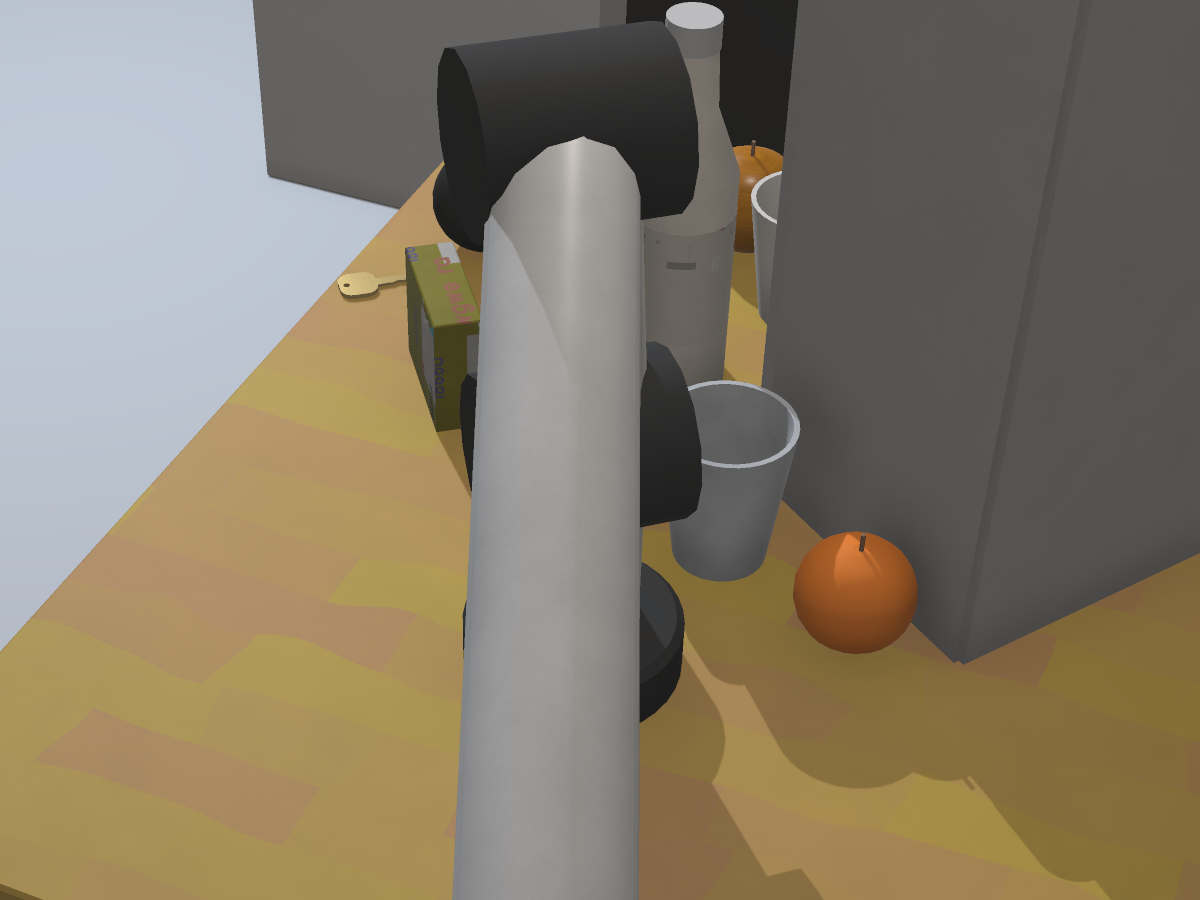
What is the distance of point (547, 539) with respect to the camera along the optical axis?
0.74m

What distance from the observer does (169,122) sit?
3197 millimetres

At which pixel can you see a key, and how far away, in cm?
(365, 284), 127.8 cm

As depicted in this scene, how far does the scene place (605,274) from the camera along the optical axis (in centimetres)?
80.6

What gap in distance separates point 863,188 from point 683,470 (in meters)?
0.17

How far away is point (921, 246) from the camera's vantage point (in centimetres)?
95.2

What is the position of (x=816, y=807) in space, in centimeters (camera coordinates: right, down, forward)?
(10.1, 16.6, 96.5)

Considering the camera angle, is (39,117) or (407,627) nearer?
(407,627)

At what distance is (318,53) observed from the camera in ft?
9.55

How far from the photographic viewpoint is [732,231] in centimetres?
114.6

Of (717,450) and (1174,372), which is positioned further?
(717,450)

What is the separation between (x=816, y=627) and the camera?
102.1 centimetres

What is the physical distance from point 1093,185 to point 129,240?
225.1cm

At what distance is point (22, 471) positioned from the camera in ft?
8.35

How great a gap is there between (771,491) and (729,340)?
8.73 inches

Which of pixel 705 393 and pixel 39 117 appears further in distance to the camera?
pixel 39 117

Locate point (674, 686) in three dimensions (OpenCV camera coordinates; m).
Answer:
(0.036, 0.115, 1.013)

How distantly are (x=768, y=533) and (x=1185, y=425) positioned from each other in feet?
0.70
